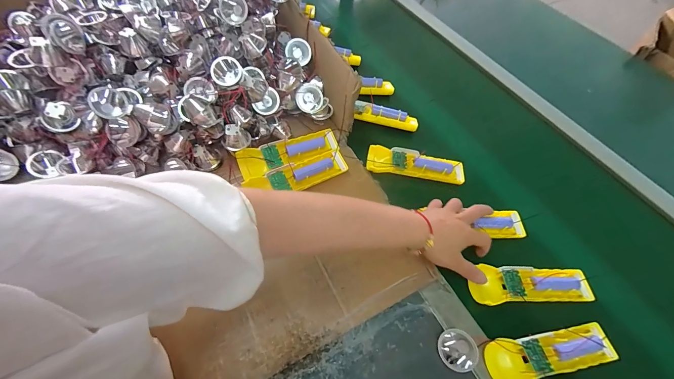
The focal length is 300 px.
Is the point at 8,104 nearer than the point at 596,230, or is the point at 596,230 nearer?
the point at 8,104

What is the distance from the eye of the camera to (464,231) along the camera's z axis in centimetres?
38.7

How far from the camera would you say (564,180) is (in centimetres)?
54.1

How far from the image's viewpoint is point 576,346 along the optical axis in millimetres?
339

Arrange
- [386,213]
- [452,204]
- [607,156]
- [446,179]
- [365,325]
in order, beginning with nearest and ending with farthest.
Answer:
[386,213]
[365,325]
[452,204]
[446,179]
[607,156]

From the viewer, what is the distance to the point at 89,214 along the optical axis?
0.165m

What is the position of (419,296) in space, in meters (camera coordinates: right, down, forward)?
(0.108, 0.141, 0.392)

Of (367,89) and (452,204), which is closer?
(452,204)

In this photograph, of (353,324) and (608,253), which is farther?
(608,253)

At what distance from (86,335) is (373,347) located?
0.969ft

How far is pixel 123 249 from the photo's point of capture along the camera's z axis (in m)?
0.172

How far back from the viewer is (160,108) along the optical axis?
0.418 meters

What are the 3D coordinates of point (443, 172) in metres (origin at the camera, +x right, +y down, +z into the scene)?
(0.174, -0.028, 0.488)

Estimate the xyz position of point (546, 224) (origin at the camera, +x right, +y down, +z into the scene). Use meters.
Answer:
(0.360, 0.059, 0.514)

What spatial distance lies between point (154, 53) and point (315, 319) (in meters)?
0.433

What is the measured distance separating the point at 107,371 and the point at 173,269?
0.201 ft

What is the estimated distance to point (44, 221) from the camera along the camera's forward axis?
0.149 metres

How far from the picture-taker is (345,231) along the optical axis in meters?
0.312

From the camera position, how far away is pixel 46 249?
145 mm

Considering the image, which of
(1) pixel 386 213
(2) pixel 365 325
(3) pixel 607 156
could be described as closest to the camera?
(1) pixel 386 213

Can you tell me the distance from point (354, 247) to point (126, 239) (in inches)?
8.09

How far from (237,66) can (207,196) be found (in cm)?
28.1

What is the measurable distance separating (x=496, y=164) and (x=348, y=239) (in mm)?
406
